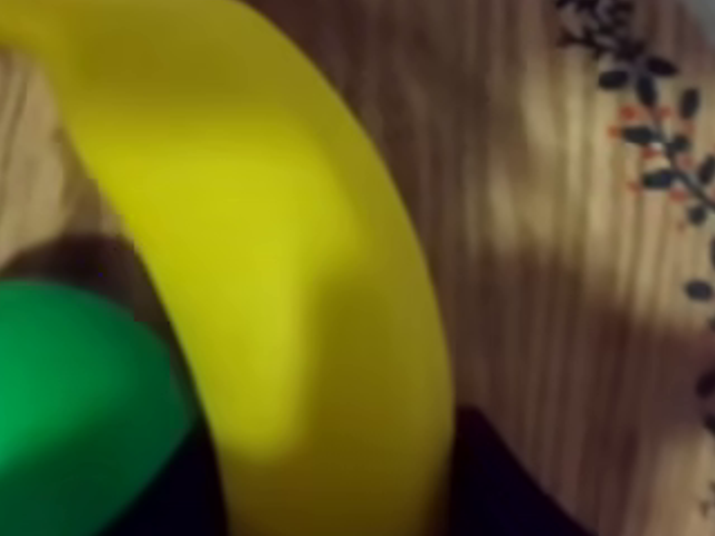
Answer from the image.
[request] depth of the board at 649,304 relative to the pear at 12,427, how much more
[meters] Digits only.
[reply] 0.050
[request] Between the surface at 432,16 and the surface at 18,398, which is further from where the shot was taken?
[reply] surface at 432,16
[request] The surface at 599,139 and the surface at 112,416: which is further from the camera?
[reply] surface at 599,139
